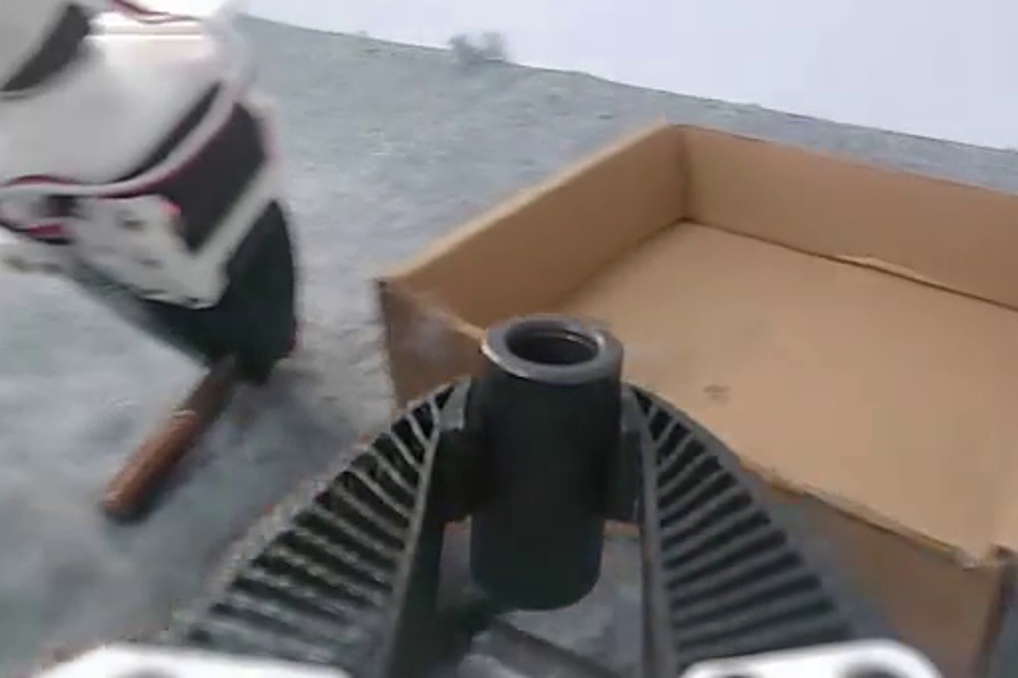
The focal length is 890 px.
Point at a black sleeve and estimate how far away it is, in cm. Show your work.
Pixel: (542, 506)
Endpoints: (537, 318), (537, 609)
Apparent size = 609 - 318 = 291 px
Physical size ≈ 3.9 cm
Depth = focal length * physical size / apparent size = 890 * 3.9 / 291 = 11.9 cm
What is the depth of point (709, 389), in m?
0.258
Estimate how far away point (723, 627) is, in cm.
7.8
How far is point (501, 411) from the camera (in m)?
0.108
